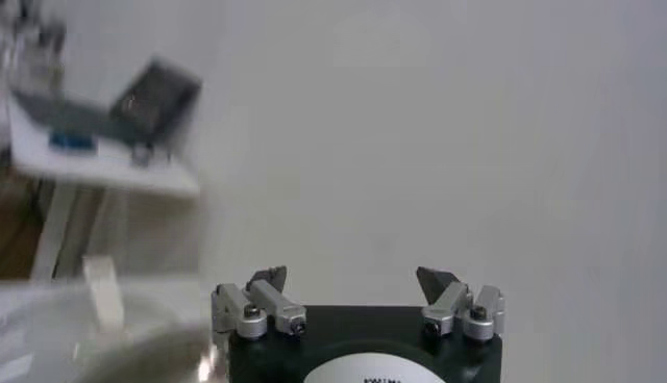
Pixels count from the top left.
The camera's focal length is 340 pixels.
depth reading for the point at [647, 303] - 0.363 m
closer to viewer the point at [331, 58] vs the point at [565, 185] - The point at [565, 185]
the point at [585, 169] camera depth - 0.396 m
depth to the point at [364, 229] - 0.599 m
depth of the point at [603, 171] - 0.385 m
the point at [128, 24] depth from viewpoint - 1.304 m
